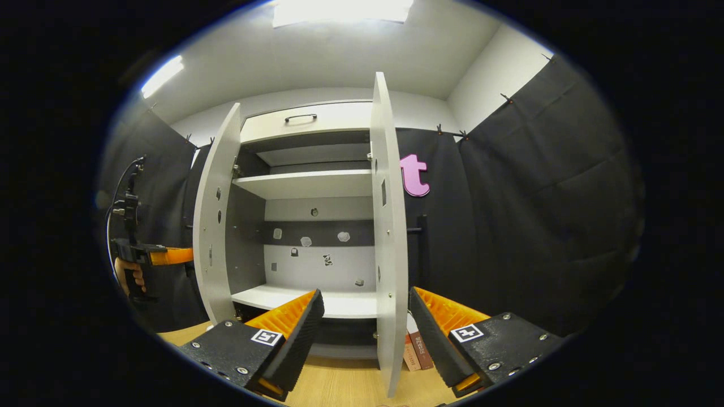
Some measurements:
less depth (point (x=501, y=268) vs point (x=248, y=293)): point (x=248, y=293)
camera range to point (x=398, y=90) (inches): 73.6
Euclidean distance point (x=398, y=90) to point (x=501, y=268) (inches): 95.9
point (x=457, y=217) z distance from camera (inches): 37.0
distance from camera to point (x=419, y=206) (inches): 38.2
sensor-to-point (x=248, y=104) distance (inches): 62.8
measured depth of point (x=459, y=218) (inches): 36.9
